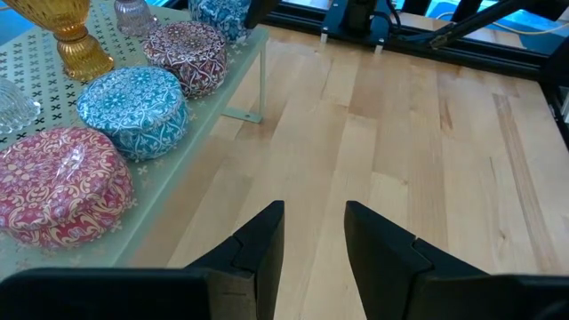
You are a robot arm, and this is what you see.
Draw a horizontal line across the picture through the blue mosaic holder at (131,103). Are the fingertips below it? yes
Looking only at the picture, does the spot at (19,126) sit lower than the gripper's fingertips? no
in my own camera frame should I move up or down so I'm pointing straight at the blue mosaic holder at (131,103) up
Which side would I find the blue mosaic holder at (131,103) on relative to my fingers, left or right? left
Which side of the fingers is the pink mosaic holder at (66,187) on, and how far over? 118 millimeters left
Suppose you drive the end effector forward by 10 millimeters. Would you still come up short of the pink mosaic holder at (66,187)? yes
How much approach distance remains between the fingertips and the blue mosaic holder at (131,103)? about 81 millimeters
